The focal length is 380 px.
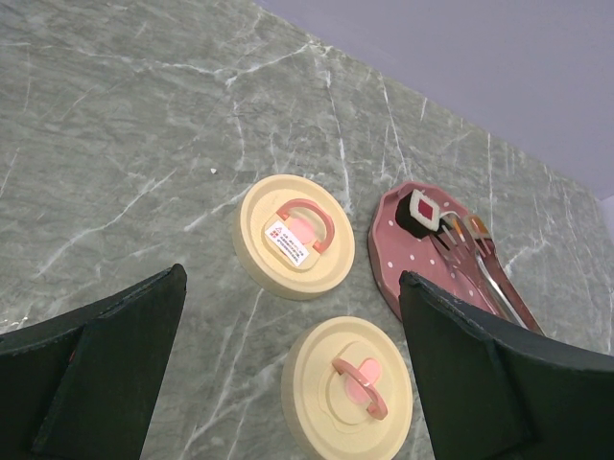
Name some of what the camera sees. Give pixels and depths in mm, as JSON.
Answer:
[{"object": "white-topped cube", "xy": [421, 214], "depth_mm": 406}, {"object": "small white label", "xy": [289, 239], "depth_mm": 323}, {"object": "orange-topped cube", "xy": [475, 229], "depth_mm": 462}]

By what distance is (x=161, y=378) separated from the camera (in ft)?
0.421

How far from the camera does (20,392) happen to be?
0.215ft

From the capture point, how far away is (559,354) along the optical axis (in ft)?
0.229

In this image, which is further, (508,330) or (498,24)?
(498,24)

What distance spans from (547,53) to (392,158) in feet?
0.941

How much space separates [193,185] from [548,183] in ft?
2.172

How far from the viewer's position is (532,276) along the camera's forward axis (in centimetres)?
53.1

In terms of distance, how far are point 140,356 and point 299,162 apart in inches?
12.09

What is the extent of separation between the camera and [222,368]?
270 millimetres

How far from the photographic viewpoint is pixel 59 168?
0.272 m

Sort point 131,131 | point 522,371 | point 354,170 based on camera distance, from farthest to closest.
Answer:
point 354,170 → point 131,131 → point 522,371

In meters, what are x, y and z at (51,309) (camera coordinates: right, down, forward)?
(-0.160, 0.048, 0.234)

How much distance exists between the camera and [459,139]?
589 millimetres

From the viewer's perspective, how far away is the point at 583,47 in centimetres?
51.8

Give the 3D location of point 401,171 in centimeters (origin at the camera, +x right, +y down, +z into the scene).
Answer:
(12.2, -7.8, 47.8)

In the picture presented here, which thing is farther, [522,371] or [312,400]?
[312,400]

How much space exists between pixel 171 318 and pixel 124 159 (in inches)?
8.31
